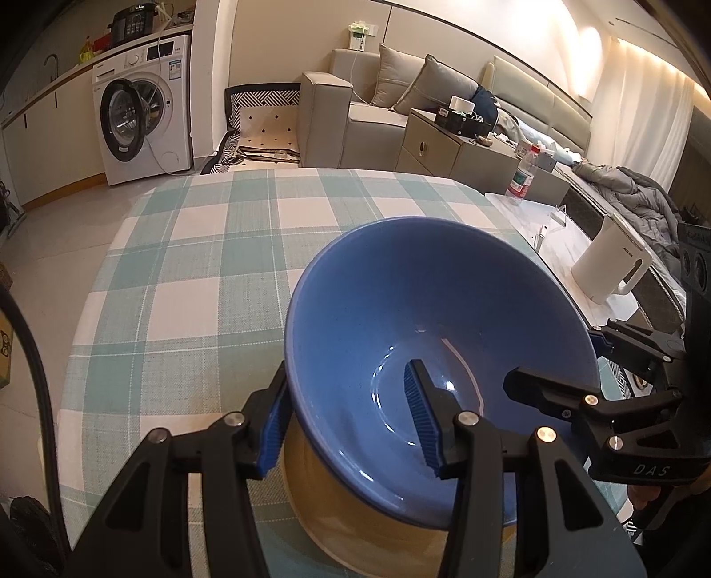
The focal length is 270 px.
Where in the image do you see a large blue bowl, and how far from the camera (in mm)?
(413, 320), 182 mm

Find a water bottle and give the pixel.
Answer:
(525, 174)

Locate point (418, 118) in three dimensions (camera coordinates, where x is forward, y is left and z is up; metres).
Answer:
(0.905, -0.262, 0.710)

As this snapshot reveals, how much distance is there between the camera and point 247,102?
4.741 ft

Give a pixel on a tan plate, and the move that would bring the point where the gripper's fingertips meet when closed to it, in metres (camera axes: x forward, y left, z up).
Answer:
(338, 520), offset (-0.003, 0.009, -0.106)

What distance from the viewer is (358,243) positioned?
0.150 m

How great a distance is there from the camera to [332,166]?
131.5 cm

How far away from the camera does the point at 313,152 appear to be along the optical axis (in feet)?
3.991

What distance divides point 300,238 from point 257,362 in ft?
0.547

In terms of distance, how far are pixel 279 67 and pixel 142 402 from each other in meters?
2.018

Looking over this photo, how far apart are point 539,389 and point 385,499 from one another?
3.52 inches

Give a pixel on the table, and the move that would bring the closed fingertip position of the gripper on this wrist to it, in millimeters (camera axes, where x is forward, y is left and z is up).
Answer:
[200, 267], offset (136, 168, 65)

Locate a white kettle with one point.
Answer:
(613, 267)

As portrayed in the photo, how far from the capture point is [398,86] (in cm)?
133.2

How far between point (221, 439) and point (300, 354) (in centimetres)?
4.3

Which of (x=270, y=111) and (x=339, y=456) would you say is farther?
(x=270, y=111)

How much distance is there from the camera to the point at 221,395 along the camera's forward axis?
0.188 meters

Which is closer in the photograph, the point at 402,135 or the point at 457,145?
the point at 457,145

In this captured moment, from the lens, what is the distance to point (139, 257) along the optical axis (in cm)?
25.9

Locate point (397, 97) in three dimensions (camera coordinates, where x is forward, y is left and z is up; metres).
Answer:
(1.385, -0.280, 1.258)

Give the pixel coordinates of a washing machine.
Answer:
(142, 107)

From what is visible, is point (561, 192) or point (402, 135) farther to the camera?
point (402, 135)

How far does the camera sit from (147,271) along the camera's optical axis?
0.816 ft
